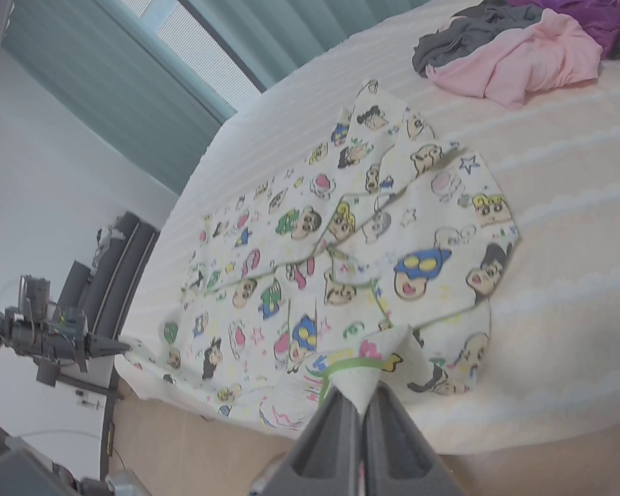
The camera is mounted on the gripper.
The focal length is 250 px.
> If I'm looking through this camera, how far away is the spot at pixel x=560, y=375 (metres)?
0.098 m.
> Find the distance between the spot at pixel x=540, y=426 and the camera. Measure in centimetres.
9.5 cm.
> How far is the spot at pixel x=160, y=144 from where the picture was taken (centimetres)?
202.9 cm.
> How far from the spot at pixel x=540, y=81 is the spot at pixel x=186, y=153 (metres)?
2.494 m.
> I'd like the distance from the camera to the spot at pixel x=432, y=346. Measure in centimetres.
16.4 cm.
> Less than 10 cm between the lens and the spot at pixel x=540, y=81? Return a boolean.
False
